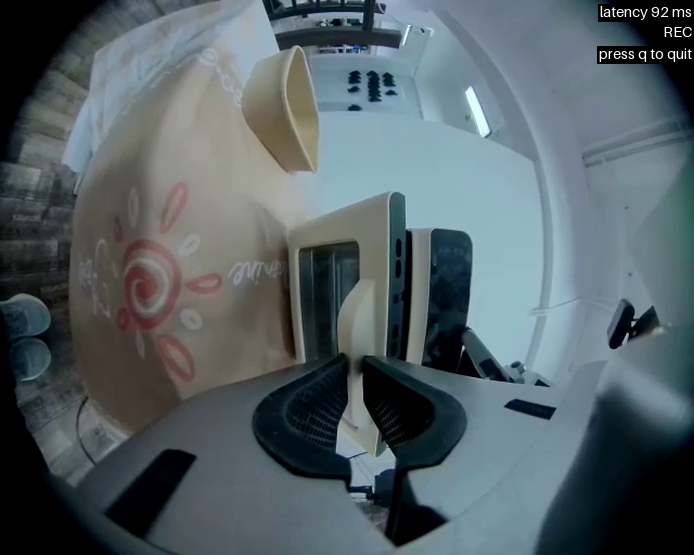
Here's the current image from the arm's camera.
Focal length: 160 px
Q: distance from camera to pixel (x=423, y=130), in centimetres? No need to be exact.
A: 59 cm, roughly.
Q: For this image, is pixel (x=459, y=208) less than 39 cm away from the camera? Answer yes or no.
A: no
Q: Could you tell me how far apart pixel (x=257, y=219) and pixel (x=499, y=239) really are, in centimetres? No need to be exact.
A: 100 cm
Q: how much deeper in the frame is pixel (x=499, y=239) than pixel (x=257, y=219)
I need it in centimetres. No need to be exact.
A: 50 cm, approximately.
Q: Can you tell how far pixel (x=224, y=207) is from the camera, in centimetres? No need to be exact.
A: Estimated at 10 cm.
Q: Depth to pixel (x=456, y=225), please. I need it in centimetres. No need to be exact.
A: Approximately 64 cm.
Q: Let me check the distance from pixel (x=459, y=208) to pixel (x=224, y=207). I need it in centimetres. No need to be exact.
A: About 84 cm.
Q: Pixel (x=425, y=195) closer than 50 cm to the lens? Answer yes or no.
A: no
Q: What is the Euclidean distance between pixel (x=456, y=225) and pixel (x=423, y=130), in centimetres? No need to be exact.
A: The distance is about 49 cm.
